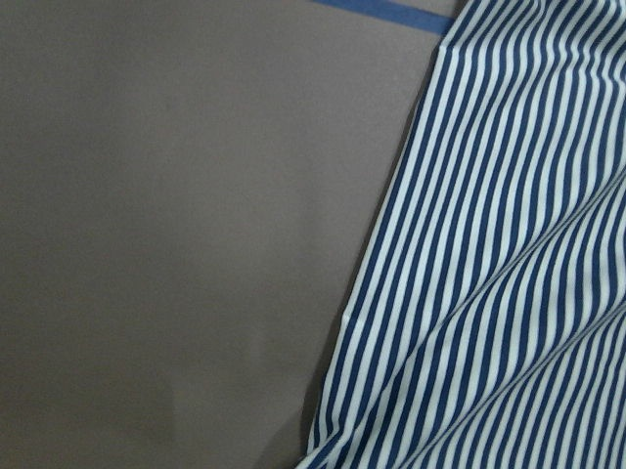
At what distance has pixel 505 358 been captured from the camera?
192mm

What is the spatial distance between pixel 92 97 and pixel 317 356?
0.454ft

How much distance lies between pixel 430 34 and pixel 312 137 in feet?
0.244

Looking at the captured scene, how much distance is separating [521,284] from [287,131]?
0.396 feet

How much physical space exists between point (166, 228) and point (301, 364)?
0.077m

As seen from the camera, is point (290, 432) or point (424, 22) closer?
point (290, 432)

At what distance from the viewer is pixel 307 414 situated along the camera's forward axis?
0.597ft

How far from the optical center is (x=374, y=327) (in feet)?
0.611

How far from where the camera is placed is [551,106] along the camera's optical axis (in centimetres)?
20.9

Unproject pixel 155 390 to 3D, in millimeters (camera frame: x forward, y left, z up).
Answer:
(175, 61, -59)

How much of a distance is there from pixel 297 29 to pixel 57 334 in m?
0.158

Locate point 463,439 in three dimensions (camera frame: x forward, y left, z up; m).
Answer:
(0.186, -0.061, -0.083)

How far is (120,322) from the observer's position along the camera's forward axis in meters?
0.175

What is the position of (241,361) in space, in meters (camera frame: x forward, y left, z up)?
(0.180, 0.029, -0.049)

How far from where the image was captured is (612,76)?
21.6 cm

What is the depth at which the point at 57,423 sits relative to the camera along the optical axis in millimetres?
168

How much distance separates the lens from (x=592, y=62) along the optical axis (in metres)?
0.215

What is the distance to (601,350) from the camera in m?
0.200

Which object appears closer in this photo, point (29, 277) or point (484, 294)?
point (29, 277)

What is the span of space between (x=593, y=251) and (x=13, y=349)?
242 mm

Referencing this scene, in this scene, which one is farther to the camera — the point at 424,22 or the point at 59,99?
the point at 424,22
